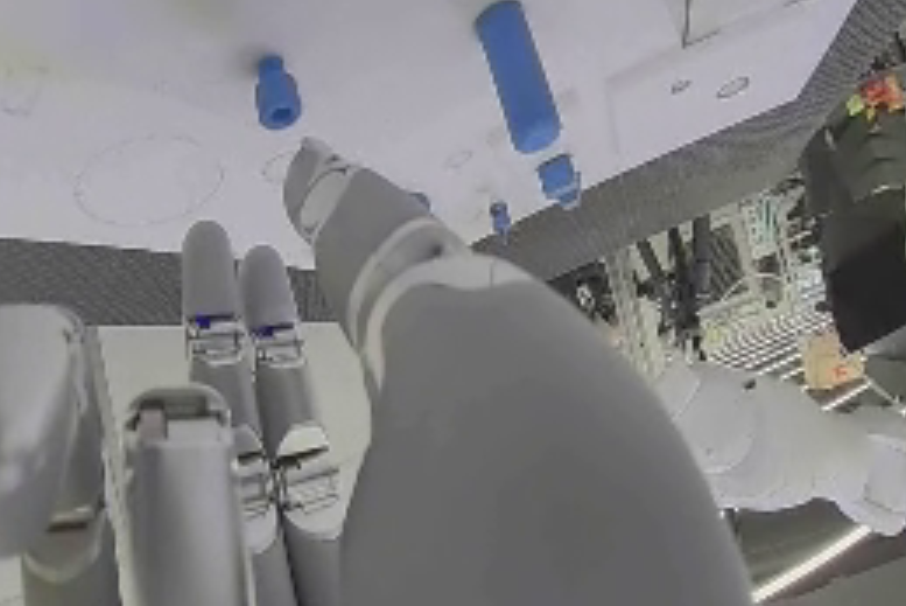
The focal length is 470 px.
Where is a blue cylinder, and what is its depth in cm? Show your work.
Location: (519, 78)
Opposite edges: (495, 3), (542, 150)
Span in pixels = sqrt((542 - 495)^2 + (150 - 3)^2) = 154 px
Actual span: about 4.4 cm
Depth = focal length * actual span / span in pixels = 470 * 4.4 / 154 = 13.4 cm
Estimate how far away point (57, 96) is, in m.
0.120
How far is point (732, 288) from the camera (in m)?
2.227
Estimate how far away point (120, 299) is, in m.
0.299
